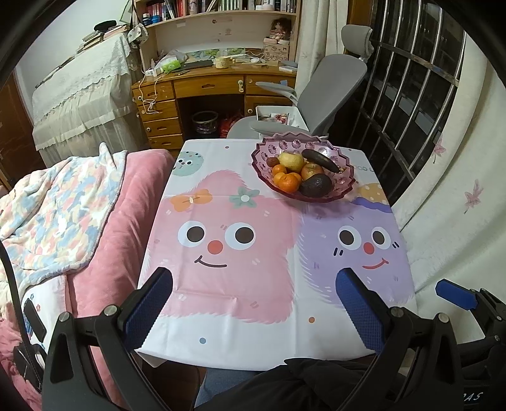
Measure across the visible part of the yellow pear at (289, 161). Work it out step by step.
True size: about 7.1 cm
Edge pixels: (278, 159), (304, 164)
Size in pixels = sqrt((304 - 278)^2 + (164 - 159)^2) = 26 px
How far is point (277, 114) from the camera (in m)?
1.026
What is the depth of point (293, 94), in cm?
101.3
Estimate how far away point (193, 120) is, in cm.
149.8
